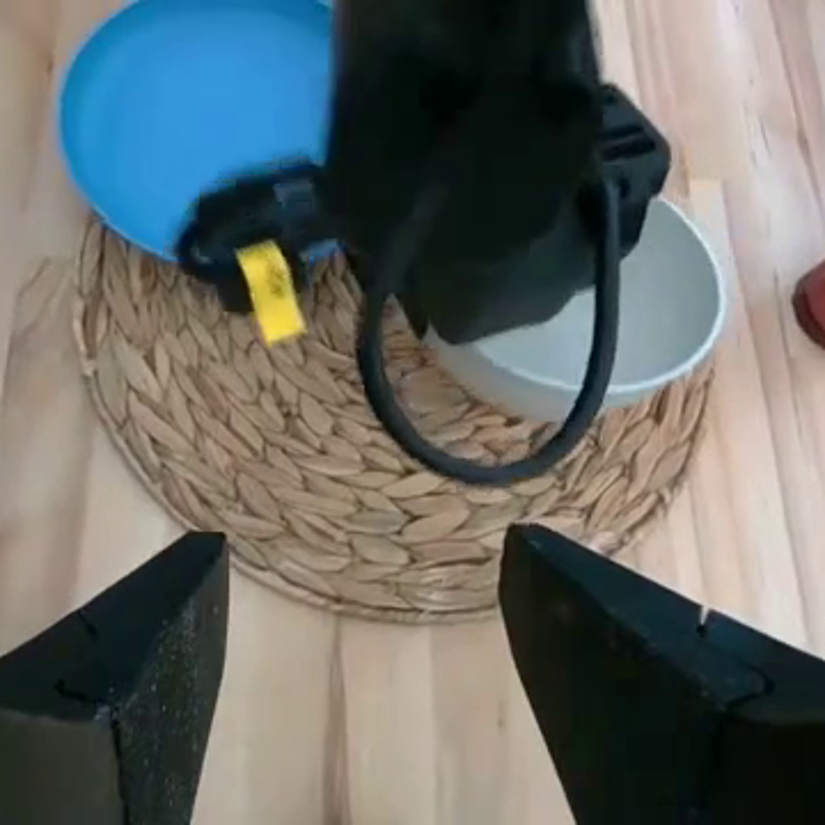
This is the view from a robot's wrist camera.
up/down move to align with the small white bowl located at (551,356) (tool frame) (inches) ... 1.8 down
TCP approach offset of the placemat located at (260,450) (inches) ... 10.5
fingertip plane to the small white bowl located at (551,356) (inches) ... 10.4
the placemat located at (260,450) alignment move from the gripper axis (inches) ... 1.4 to the left, then 3.9 down
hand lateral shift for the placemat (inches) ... 1.4 to the left
